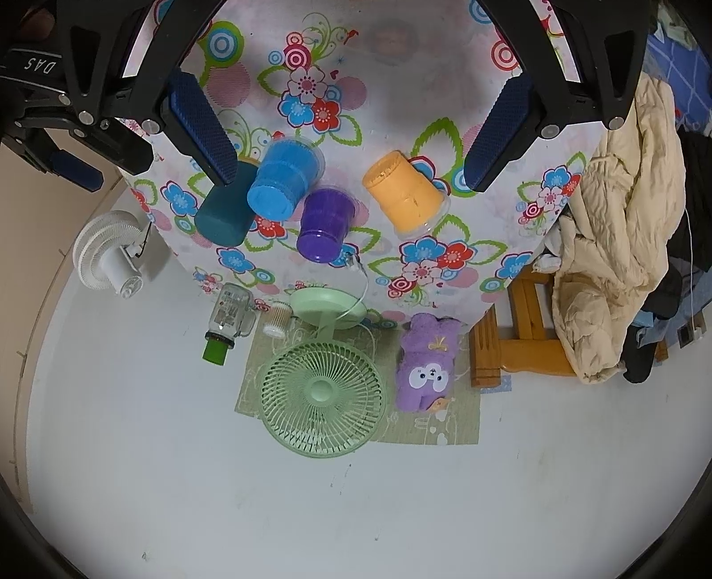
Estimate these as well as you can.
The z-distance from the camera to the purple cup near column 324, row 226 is 0.306 meters.
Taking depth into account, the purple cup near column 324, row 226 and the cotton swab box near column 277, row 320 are 0.387 meters apart.
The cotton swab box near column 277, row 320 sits 0.622 meters from the camera.
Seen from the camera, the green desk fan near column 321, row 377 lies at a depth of 0.415 meters.
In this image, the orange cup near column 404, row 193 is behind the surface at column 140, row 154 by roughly 0.165 meters.
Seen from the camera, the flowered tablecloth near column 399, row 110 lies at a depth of 0.242 meters.
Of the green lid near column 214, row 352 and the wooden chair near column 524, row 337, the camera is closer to the green lid.
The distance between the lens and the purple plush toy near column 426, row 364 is 0.539 meters.
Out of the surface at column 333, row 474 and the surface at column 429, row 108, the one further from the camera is the surface at column 333, row 474.
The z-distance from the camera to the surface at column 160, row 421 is 0.528 meters.
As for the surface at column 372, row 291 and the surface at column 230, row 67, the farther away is the surface at column 372, row 291.
